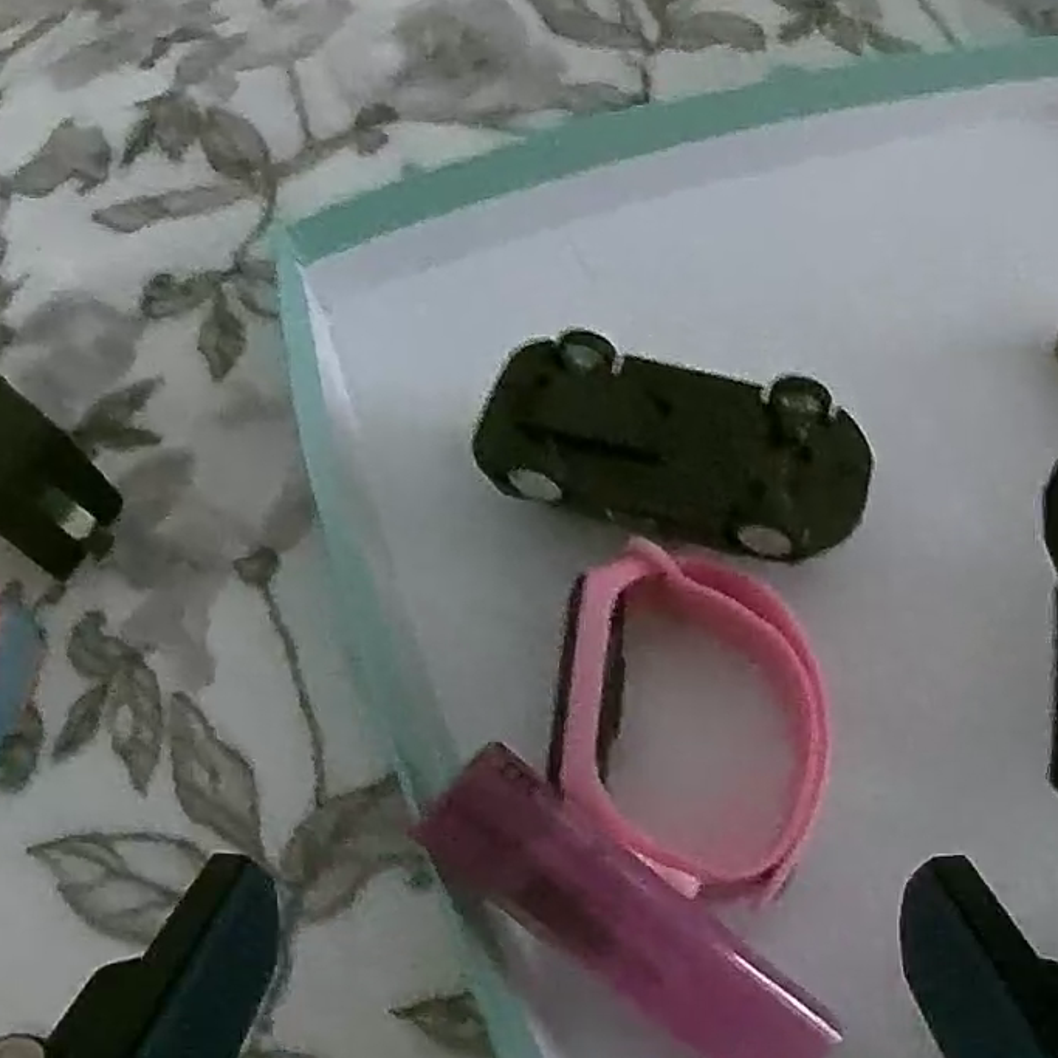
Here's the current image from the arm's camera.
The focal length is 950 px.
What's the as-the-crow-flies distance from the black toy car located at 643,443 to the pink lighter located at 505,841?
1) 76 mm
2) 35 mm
1) 76 mm
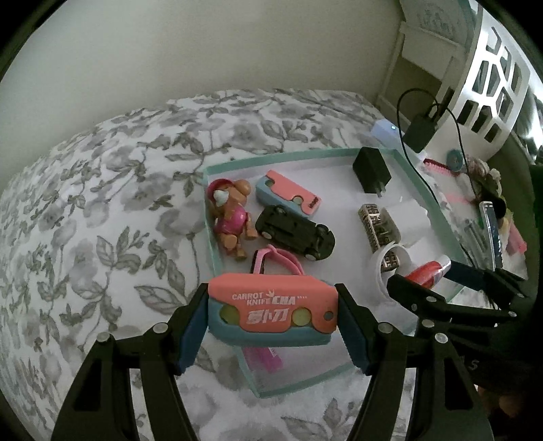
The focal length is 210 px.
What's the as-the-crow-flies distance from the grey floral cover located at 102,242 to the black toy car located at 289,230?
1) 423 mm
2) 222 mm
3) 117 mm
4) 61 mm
2) 222 mm
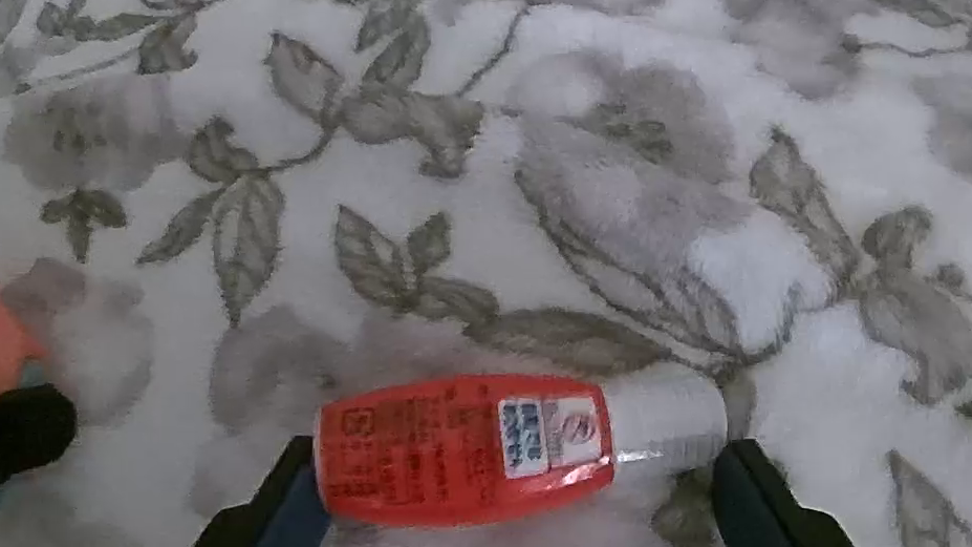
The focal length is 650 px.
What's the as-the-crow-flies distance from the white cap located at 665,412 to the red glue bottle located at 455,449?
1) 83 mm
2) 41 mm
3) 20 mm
2) 41 mm
